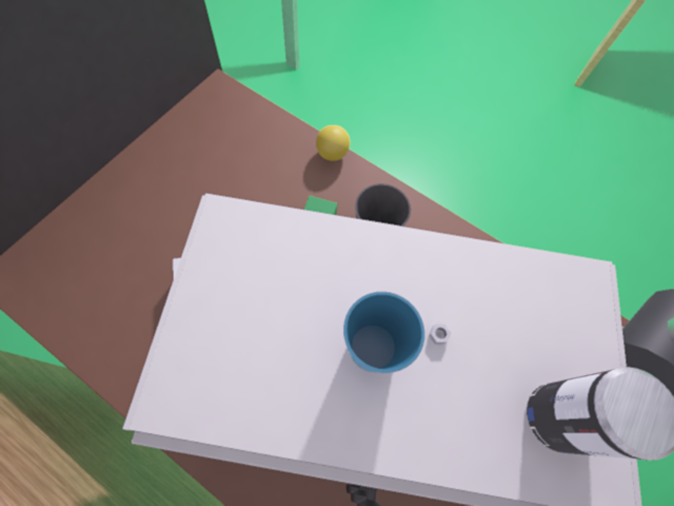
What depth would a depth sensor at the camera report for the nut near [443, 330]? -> 451 mm
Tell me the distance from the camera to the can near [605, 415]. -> 313 mm
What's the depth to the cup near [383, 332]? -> 448 mm
